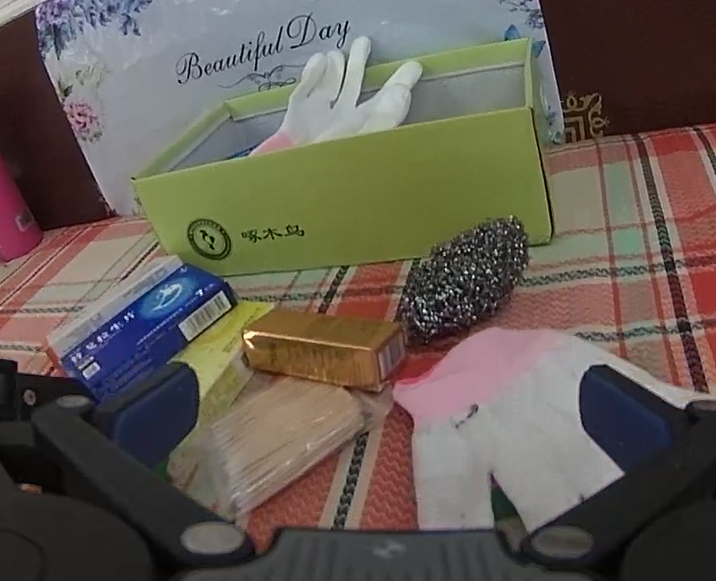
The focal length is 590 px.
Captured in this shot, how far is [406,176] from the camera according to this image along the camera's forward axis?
0.339m

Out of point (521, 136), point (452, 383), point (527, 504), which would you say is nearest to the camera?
point (527, 504)

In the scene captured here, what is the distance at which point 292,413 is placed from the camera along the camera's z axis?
10.98 inches

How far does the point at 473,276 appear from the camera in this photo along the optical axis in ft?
0.964

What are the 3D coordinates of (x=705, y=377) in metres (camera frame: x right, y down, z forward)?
(0.153, 0.043, 0.233)

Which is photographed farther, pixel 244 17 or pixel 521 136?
pixel 244 17

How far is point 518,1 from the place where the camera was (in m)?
0.404

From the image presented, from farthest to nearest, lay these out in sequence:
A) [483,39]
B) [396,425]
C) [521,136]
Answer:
[483,39], [521,136], [396,425]

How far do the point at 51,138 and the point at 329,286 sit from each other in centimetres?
42.5

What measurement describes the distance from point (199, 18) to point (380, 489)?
42.2cm

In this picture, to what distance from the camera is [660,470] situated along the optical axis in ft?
0.231

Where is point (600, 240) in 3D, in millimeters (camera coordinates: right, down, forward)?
(144, -28, 335)

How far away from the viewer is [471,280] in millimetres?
294

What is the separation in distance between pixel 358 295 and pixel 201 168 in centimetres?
13.0

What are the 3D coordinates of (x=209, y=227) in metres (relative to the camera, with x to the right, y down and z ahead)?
(-0.103, -0.042, 0.402)

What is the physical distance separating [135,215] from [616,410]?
0.595m

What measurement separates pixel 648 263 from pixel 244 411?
0.231m

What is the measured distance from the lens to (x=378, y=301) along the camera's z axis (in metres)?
0.352

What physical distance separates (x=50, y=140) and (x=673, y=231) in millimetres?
621

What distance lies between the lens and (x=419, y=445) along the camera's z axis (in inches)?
8.92

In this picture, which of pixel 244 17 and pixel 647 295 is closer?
pixel 647 295

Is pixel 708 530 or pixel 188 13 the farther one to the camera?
pixel 188 13

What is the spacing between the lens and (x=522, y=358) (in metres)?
0.244
